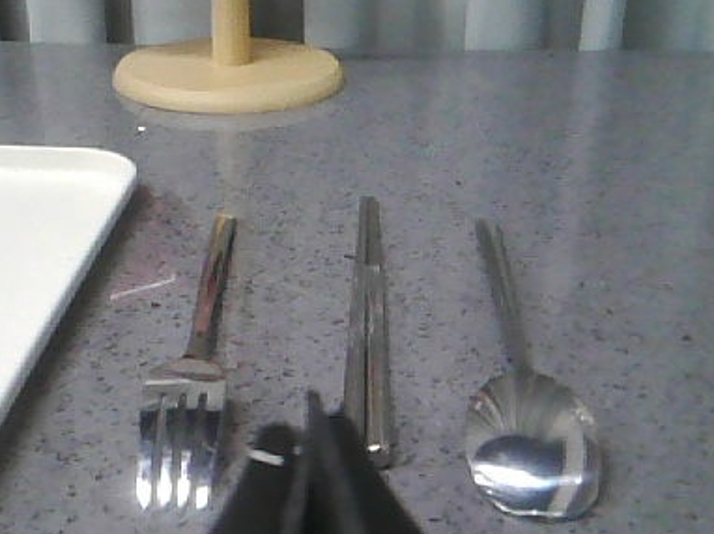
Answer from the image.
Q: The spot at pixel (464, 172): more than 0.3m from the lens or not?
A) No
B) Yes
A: B)
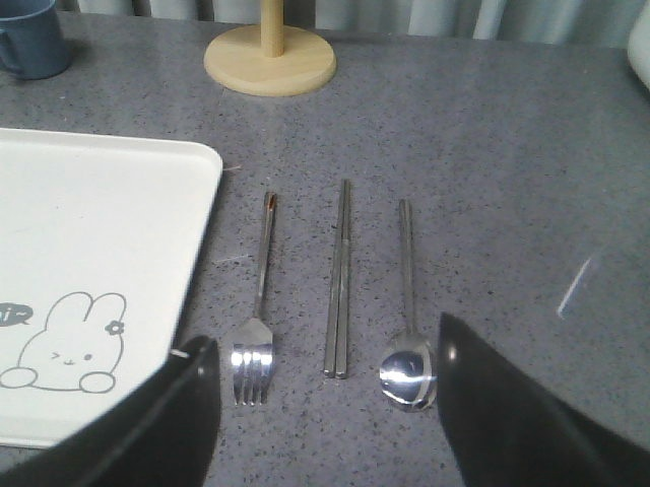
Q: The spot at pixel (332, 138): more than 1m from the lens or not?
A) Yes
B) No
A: B)
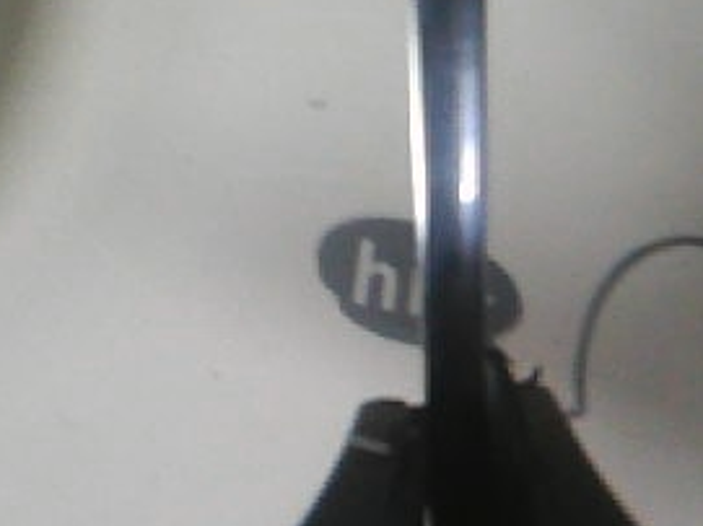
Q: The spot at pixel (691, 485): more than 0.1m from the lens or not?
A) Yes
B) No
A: A)
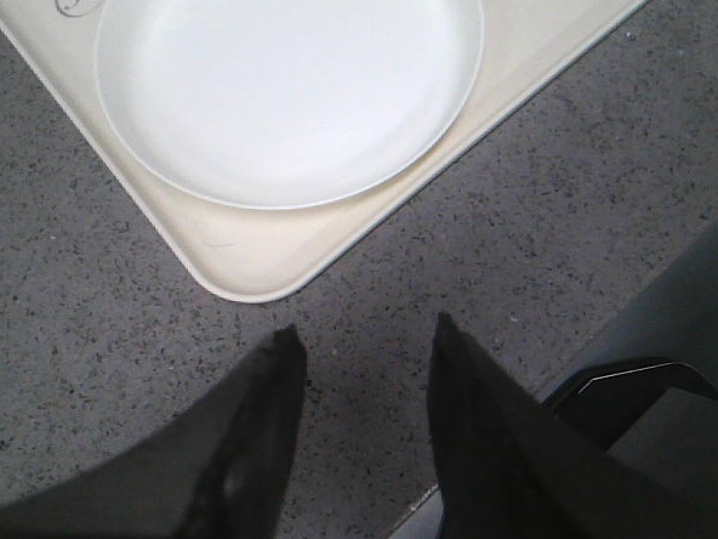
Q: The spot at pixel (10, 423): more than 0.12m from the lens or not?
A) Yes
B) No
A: A)
